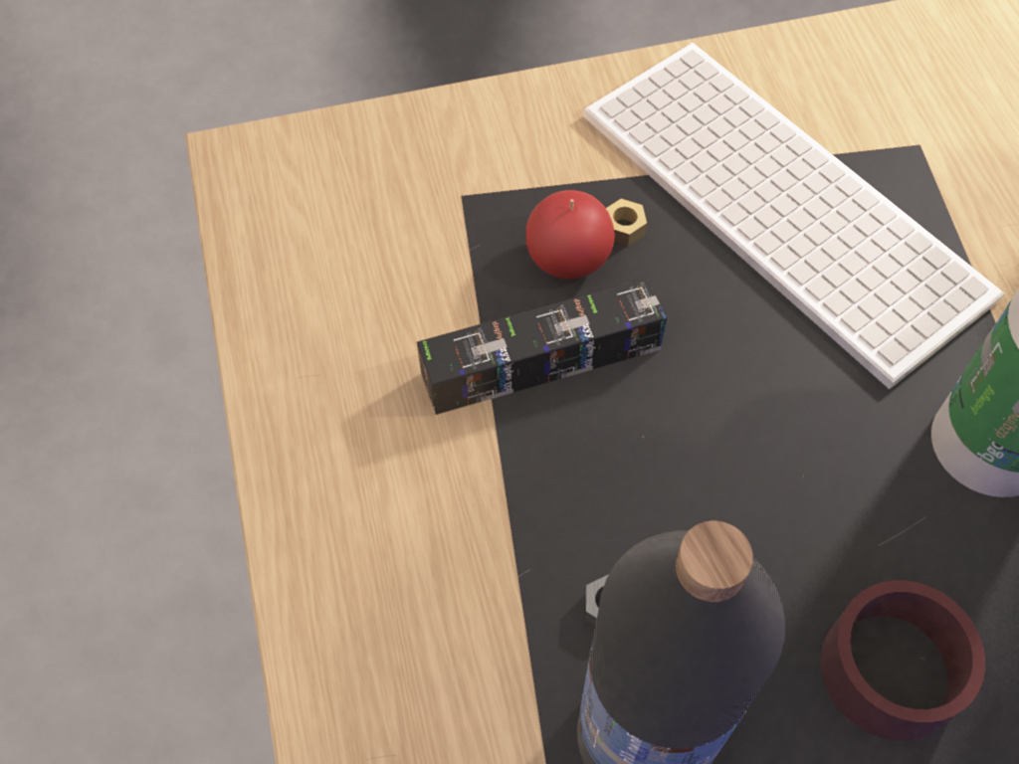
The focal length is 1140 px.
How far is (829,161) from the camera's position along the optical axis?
96.9 cm

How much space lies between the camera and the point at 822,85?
3.393 feet

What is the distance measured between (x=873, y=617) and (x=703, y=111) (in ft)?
1.500

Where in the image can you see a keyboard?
(795, 213)

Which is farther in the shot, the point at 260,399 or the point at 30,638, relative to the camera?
the point at 30,638

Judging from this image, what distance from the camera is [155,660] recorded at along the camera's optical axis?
1.448 meters

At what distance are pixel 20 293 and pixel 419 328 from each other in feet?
3.521

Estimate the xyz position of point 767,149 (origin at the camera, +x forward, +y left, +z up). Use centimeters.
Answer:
(97.2, -22.0, 19.8)

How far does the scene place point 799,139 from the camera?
97.8 cm

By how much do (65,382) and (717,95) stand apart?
1.081m

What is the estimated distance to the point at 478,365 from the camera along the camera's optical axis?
2.728 ft

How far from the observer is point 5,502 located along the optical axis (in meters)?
1.559

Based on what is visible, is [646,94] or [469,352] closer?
[469,352]

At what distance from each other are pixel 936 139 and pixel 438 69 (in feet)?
3.730

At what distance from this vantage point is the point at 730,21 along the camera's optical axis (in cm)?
202.4

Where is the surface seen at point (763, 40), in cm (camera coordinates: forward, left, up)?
(106.3, -23.7, 31.8)

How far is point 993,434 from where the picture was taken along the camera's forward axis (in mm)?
770

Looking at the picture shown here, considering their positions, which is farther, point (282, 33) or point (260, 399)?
point (282, 33)
